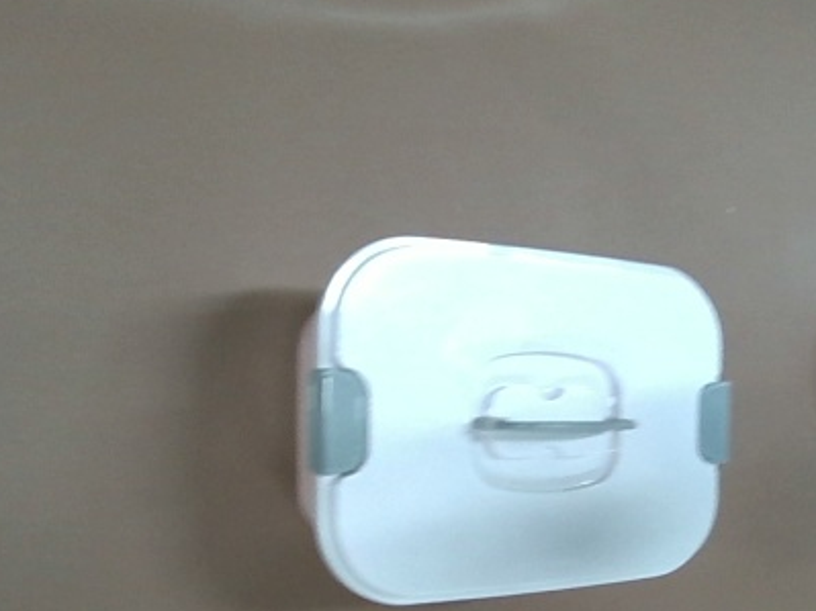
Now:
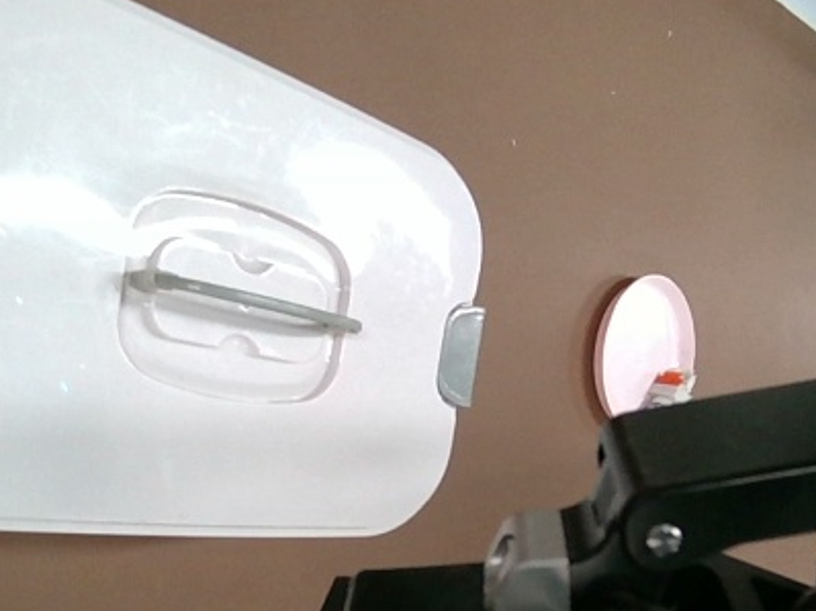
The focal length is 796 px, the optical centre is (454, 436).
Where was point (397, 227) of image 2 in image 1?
[650, 337]
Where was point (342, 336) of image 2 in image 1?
[620, 431]
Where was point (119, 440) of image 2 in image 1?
[483, 533]
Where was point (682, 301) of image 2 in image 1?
out of view
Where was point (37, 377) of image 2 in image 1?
[432, 501]
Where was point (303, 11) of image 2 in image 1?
[544, 164]
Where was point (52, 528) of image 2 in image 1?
[451, 598]
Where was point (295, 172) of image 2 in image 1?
[571, 320]
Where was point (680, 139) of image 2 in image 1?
out of view
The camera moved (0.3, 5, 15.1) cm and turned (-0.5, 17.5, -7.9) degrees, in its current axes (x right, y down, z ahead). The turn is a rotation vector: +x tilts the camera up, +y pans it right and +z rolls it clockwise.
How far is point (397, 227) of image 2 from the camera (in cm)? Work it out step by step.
In image 1: (650, 337)
Lens distortion: small
Without the rotation = (650, 337) rotated by (0.5, -17.5, 7.9) degrees = (416, 343)
Shift in y = 343 - 227 = 116 px
Pixels from centre = 343 - 436 = -93 px
Depth = (focal length · move down - pixels from centre · move ahead) / shift = (796 · 5 - (-93) · 15.1) / 116 = (3980 - (-1404.3)) / 116 = 5384.3 / 116 = 46.4 cm
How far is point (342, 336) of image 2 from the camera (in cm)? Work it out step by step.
In image 1: (620, 431)
Lens distortion: small
Without the rotation = (620, 431) rotated by (0.5, -17.5, 7.9) degrees = (375, 430)
Shift in y = 430 - 336 = 94 px
Pixels from centre = 430 - 436 = -6 px
Depth = (focal length · move down - pixels from centre · move ahead) / shift = (796 · 5 - (-6) · 15.1) / 94 = (3980 - (-90.6)) / 94 = 4070.6 / 94 = 43.3 cm
